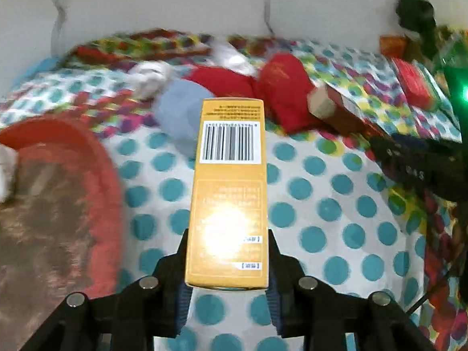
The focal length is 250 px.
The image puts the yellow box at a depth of 0.09 meters.
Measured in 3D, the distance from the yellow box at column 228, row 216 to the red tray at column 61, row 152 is 0.26 meters.
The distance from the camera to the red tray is 0.25 meters.
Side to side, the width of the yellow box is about 0.03 meters.
